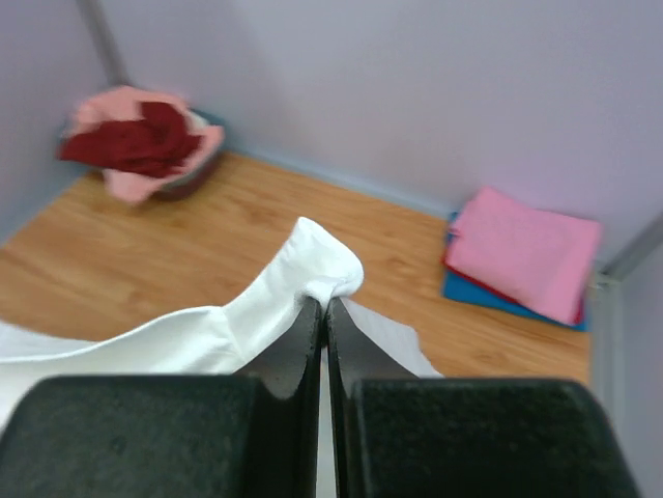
[request] How far off is point <357, 52> from point <229, 422> in inches?
[reply] About 29.9 inches.
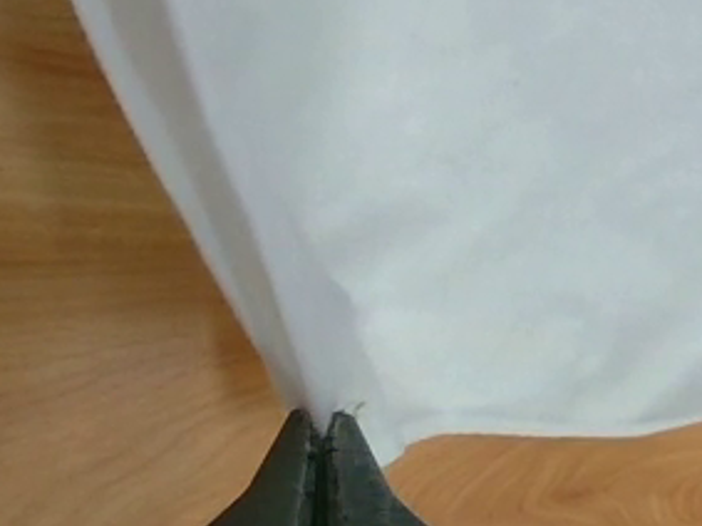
[request] How far off is point <192, 53> from point <571, 246> in inches?
[reply] About 3.9 inches.
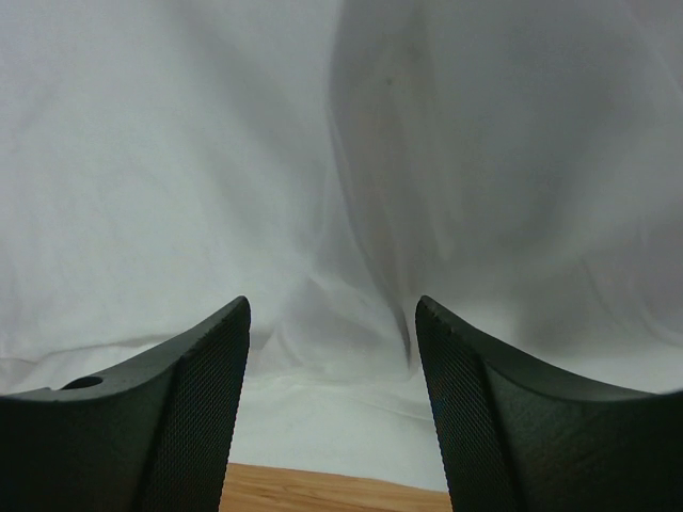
[request] How far off is point <492, 388> from point <345, 43> in inches?
[reply] About 3.9 inches.
